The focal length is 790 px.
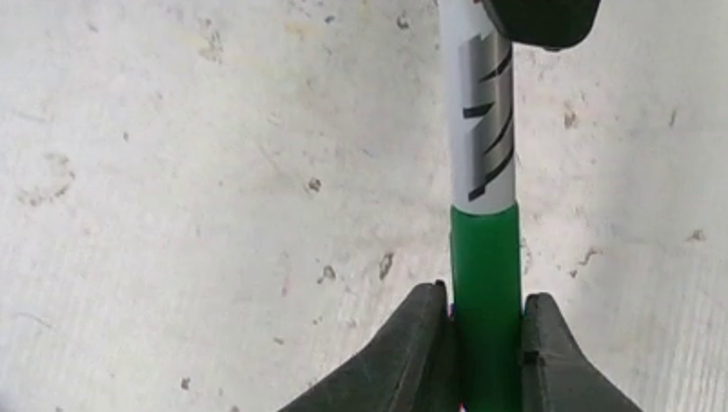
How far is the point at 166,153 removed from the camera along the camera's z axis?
1.142ft

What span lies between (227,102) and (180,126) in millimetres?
22

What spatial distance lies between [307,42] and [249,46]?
0.081 feet

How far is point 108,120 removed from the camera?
1.167 ft

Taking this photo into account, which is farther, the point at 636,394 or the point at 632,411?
the point at 636,394

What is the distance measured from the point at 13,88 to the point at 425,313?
0.966 ft

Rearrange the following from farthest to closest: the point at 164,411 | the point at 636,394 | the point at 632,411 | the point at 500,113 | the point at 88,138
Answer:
1. the point at 88,138
2. the point at 164,411
3. the point at 636,394
4. the point at 500,113
5. the point at 632,411

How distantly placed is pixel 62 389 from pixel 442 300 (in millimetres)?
253

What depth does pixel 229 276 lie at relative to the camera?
33.4 centimetres

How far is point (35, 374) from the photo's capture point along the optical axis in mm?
344

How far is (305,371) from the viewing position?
0.322m

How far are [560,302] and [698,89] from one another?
0.106 m

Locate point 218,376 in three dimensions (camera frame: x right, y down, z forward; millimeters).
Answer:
(-56, 68, 329)

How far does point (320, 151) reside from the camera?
33.5cm

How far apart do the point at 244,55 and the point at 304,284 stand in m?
0.101

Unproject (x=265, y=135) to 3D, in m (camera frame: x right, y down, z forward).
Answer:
(-0.039, -0.029, 0.341)

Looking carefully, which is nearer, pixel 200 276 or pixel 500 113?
pixel 500 113

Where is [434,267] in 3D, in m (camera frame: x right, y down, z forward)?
(0.029, 0.025, 0.318)

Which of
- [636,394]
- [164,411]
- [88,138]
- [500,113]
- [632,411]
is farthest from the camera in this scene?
[88,138]

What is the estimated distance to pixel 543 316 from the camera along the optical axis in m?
0.120

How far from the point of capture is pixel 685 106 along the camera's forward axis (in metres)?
0.308

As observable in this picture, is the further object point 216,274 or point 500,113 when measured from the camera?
point 216,274

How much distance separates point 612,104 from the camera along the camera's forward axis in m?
0.314
